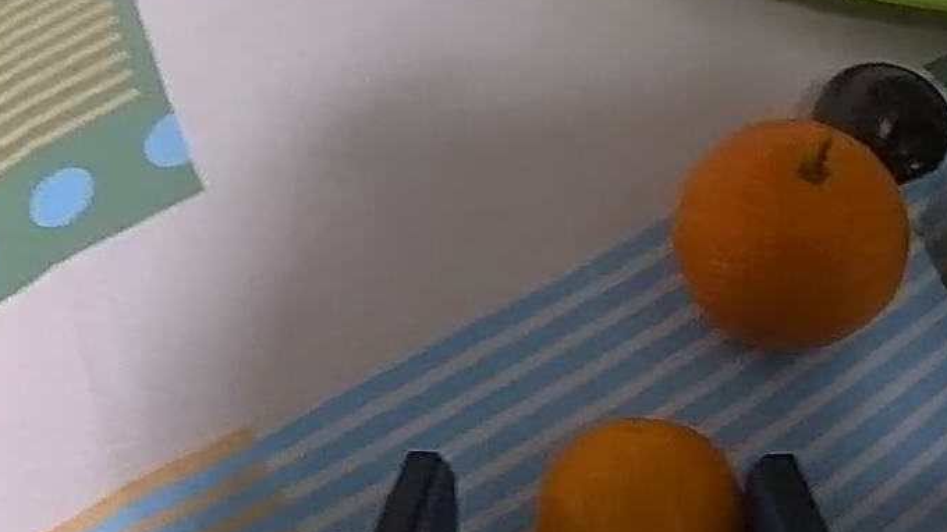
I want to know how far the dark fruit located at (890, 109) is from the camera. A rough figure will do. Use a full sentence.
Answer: In this image, the depth of the dark fruit located at (890, 109) is roughly 6 inches.
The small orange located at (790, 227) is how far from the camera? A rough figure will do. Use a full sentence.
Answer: From the viewpoint of this photo, the small orange located at (790, 227) is 5 inches away.
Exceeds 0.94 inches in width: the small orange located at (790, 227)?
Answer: Yes.
